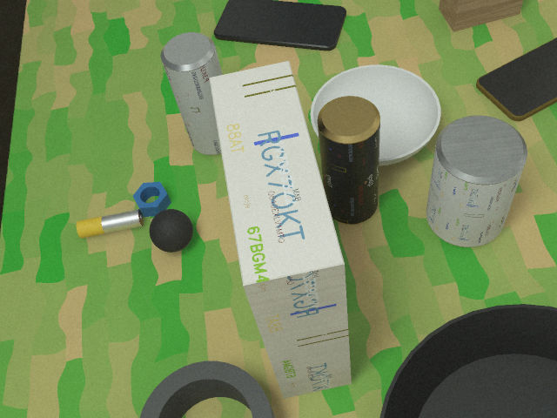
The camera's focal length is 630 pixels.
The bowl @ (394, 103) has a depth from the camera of 694 millimetres.
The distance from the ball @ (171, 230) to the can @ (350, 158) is 188 millimetres.
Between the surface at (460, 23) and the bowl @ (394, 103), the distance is 146 millimetres.
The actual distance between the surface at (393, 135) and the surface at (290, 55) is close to 180 millimetres.
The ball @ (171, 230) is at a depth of 597 millimetres.
